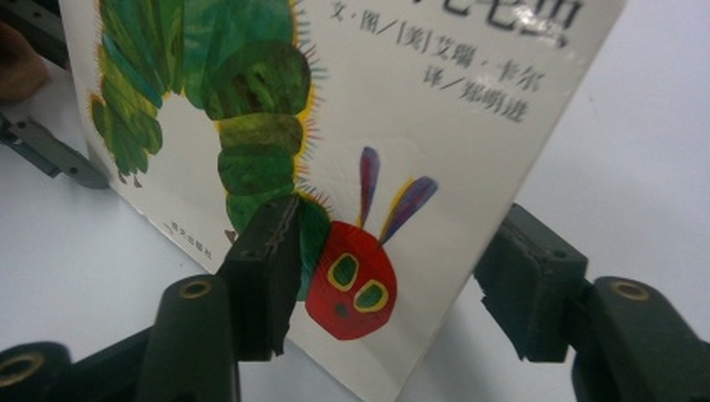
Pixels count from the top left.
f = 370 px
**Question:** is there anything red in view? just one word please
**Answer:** yes

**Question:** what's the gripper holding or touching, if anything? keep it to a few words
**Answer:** nothing clearly gripped, jaws open over a book

**Question:** What's the depth of point x=272, y=101 in this frame, in centimetres? Roughly is fine. Use a full sentence.
**Answer:** The image puts point x=272, y=101 at a depth of 9 centimeters.

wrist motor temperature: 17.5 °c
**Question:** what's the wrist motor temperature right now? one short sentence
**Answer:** the wrist motor is at 17.5 °c.

**Question:** How far is the book at pixel x=436, y=126 from where the picture was taken, in centimetres? Roughly is fine. Use a full sentence.
**Answer:** The range from the camera to the book at pixel x=436, y=126 is 7 centimeters.

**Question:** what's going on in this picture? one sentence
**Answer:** a dark gripper with its jaws apart is over a picture book with chinese text and a green caterpillar with a red face on the cover, on a pale surface.

